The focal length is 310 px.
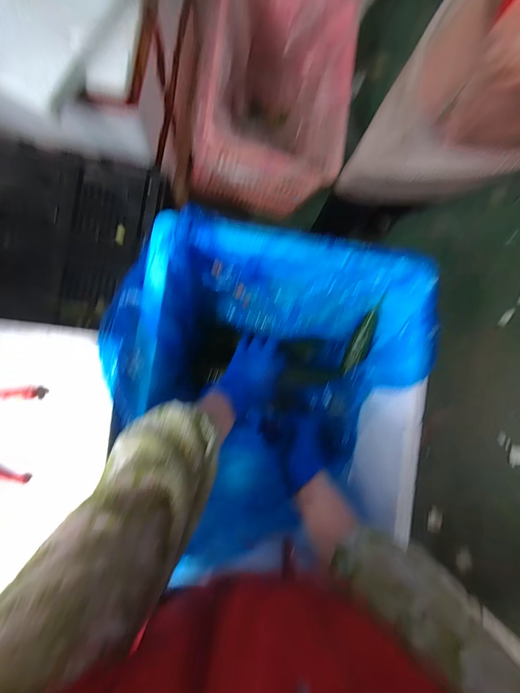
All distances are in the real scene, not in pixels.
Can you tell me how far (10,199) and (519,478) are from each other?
1942 mm

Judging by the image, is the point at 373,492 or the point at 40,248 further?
the point at 40,248

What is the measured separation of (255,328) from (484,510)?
1406 mm

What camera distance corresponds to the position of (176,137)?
100.3 centimetres

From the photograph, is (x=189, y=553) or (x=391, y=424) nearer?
(x=189, y=553)

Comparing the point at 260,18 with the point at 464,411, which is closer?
the point at 260,18

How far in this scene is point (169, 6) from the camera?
0.70 m

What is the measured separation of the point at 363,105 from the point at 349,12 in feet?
1.02

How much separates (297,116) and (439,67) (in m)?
0.81

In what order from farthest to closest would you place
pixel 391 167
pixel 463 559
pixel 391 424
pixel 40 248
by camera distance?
pixel 463 559 → pixel 391 167 → pixel 40 248 → pixel 391 424

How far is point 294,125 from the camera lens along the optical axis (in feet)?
4.12

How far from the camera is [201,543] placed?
39.3 centimetres

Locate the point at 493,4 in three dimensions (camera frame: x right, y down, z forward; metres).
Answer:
(0.364, -0.534, 0.479)

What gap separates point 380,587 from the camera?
288 millimetres

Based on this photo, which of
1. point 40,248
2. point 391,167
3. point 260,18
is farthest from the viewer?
point 260,18

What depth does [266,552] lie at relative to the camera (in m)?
0.41

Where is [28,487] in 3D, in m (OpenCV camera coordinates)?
(-0.310, 0.190, 0.412)

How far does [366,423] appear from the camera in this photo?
20.22 inches

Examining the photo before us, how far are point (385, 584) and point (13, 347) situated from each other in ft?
1.62

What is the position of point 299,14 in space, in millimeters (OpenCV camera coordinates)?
(127, -1079, 998)

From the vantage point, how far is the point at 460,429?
1.29m

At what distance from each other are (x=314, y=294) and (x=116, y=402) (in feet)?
0.98

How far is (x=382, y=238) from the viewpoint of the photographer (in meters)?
1.30
